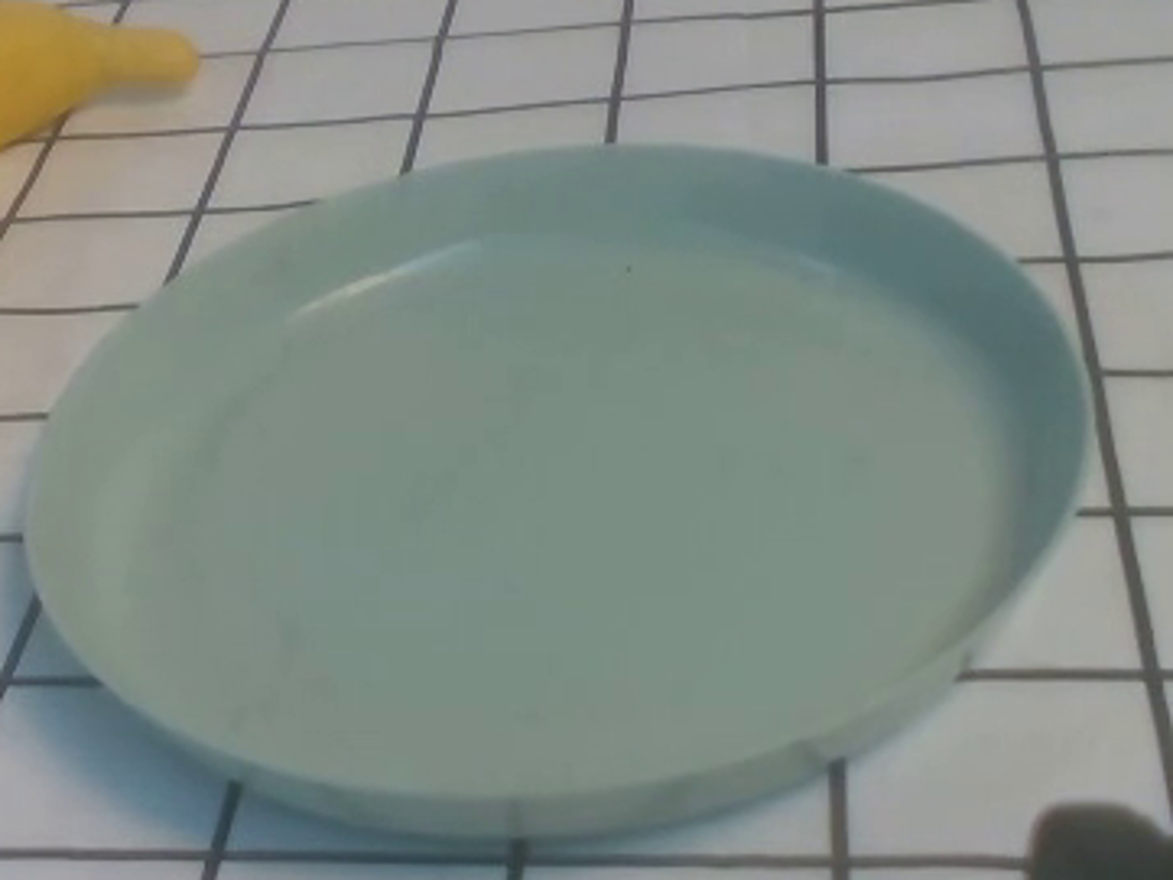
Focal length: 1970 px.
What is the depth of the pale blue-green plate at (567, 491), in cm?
34.6
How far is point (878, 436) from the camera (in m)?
0.367
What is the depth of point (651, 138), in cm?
47.1
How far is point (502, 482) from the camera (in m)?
0.373
